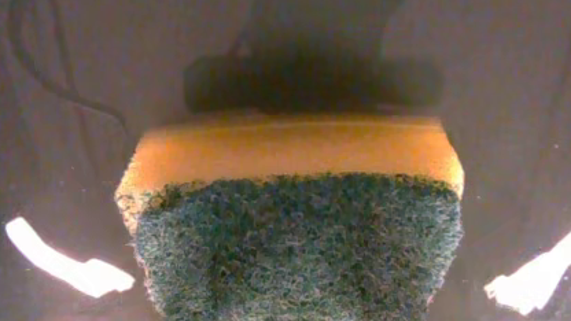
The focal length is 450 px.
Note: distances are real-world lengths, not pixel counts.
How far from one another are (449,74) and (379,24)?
1.6cm

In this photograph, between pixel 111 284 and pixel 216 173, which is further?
pixel 111 284

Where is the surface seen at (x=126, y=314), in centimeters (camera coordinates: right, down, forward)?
(-3.9, 3.8, 10.9)

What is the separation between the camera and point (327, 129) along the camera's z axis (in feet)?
0.264

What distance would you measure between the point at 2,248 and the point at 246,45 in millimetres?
74

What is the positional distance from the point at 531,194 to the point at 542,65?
0.026m

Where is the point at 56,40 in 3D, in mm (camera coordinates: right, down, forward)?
(-41, -21, 82)

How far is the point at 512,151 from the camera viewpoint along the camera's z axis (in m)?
0.085

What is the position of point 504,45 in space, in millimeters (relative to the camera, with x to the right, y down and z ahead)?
(38, -20, 77)

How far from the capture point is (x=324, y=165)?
69 millimetres

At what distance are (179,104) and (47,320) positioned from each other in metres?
0.070

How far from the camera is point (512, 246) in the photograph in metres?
0.094

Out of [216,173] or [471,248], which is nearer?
[216,173]

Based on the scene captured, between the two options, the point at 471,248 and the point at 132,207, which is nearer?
the point at 132,207

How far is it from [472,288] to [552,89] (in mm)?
47

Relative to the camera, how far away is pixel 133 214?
0.069 m

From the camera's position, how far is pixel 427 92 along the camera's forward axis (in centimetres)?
8.2

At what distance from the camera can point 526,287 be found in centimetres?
9.8

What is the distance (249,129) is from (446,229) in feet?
0.126

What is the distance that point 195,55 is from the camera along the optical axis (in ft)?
0.268

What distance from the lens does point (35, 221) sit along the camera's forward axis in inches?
3.88
